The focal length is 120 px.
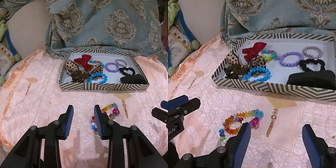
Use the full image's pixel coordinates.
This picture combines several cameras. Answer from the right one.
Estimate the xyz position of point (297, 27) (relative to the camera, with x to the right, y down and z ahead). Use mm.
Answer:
(157, -212, 391)

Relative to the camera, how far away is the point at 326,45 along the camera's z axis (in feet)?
1.030

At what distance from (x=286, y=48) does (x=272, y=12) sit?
18.3 centimetres

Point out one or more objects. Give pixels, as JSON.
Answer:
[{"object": "multicoloured bead bracelet", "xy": [241, 121]}]

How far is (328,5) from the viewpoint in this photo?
0.957 feet

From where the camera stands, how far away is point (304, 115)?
0.204 m

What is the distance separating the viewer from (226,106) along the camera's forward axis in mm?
289

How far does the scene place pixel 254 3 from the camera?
1.428 feet

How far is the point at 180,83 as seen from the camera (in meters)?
0.475

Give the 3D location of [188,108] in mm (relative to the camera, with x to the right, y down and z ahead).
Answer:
(-96, 34, 163)

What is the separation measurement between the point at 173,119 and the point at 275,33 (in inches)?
16.90

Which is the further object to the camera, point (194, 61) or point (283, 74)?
point (194, 61)

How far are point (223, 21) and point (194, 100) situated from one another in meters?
0.484

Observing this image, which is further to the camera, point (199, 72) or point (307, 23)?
point (199, 72)

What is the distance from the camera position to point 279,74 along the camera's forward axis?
0.302 metres

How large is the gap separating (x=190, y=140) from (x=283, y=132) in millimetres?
228

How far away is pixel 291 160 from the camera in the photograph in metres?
0.156

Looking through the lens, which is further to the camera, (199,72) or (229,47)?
(229,47)
